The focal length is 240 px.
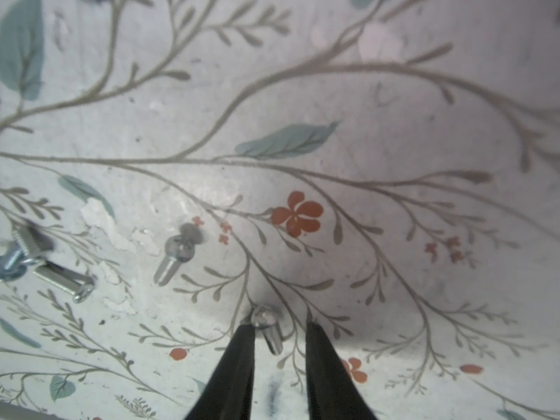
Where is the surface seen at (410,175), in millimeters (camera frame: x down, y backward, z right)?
(-9, -68, 38)

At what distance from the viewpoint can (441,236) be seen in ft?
0.24

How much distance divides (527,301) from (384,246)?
0.05 metres

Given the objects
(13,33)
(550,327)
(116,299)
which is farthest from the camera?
(116,299)

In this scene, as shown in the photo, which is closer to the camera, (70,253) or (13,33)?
(13,33)

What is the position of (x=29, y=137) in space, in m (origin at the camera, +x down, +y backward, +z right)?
(-0.022, -0.077, -0.083)

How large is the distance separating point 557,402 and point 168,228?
17.1cm

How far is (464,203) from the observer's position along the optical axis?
0.07 meters

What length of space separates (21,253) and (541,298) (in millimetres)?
193

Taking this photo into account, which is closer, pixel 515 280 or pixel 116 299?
pixel 515 280

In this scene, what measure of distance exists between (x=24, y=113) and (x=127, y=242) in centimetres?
4.9

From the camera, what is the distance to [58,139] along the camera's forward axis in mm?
76

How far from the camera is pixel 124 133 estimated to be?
0.07 meters

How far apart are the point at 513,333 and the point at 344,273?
66 mm

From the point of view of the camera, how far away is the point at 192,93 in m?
0.07

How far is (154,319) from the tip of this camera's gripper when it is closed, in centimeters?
5.9

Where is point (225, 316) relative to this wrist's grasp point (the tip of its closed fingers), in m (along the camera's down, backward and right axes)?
(-0.006, -0.006, -0.024)

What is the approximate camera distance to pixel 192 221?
0.08 meters

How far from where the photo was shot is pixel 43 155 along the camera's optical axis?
79mm

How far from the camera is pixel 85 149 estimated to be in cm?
7.6

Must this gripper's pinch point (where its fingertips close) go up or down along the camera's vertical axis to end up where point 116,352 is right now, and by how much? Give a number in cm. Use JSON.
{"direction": "down", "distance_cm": 2.0}

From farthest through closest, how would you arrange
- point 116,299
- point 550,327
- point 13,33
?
point 116,299 > point 550,327 > point 13,33

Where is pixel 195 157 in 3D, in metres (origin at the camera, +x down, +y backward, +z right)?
(-0.015, -0.073, -0.026)

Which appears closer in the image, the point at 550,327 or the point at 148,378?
the point at 550,327

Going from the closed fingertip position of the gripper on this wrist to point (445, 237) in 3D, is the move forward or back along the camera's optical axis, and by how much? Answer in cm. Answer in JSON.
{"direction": "back", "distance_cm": 2.2}

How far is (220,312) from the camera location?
10.1 centimetres

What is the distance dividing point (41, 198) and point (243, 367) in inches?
3.70
